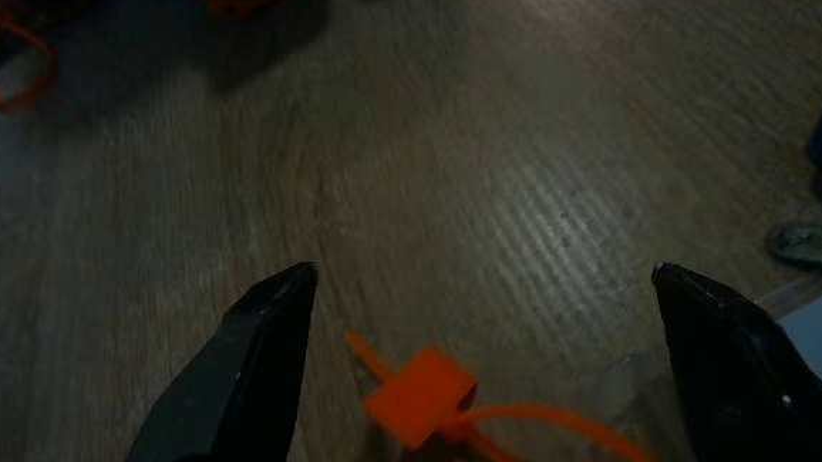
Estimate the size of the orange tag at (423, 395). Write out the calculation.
Physical size ~ 2.1 cm
Opposite edges: (387, 429), (458, 364)
Apparent size = sqrt((458 - 387)**2 + (429 - 364)**2) = 96 px
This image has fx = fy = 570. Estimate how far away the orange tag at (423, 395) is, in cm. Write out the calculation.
Depth = focal length * physical size / apparent size = 570 * 2.1 / 96 = 12.5 cm
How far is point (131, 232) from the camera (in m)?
0.200
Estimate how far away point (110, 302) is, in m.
0.183
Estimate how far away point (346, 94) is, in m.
0.202
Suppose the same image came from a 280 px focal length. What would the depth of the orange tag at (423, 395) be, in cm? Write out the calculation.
Depth = focal length * physical size / apparent size = 280 * 2.1 / 96 = 6.1 cm
